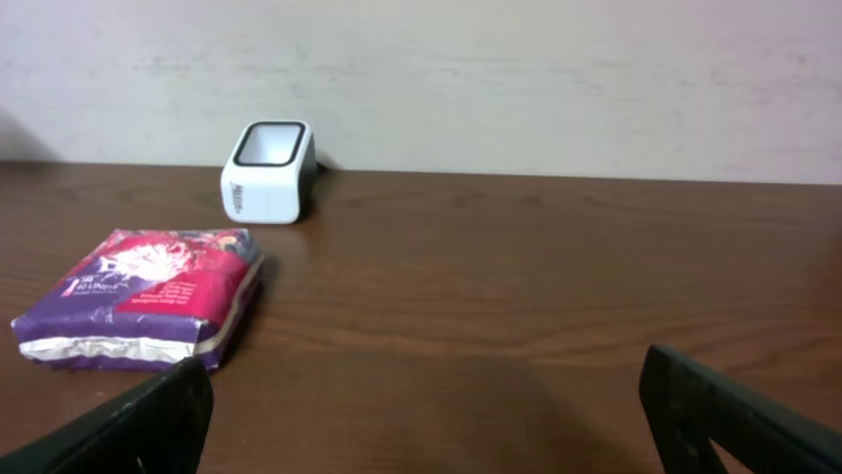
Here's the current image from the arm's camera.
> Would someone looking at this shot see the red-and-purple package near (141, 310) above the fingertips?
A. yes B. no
A. yes
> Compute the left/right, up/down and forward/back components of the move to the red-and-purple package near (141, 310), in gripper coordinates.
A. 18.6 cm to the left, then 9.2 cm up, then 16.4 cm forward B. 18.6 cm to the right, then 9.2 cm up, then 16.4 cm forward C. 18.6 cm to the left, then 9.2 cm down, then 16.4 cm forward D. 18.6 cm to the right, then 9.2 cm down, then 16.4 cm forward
C. 18.6 cm to the left, then 9.2 cm down, then 16.4 cm forward
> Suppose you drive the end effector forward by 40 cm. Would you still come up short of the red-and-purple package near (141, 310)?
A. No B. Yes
A. No
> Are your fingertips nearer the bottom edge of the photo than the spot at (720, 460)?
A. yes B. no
B. no
